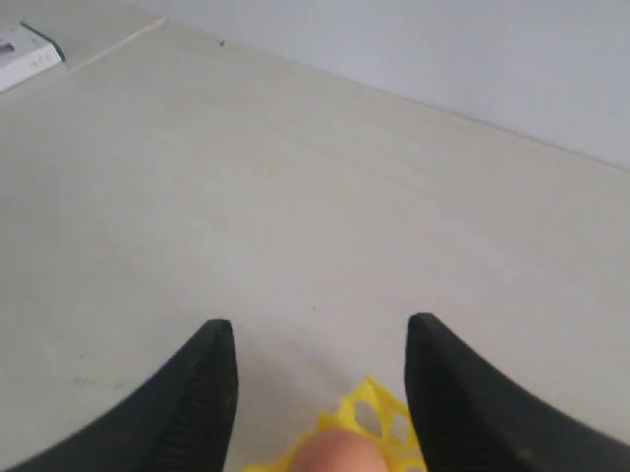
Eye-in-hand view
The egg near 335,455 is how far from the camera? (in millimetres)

Depth: 192 millimetres.

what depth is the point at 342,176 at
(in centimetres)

That's 40.0 centimetres.

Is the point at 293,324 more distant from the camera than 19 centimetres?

Yes.

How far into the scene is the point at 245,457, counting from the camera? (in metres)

About 0.266 metres from the camera.

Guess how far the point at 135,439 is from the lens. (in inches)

That's 2.7 inches.

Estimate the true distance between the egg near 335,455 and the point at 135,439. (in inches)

5.5 inches or so.

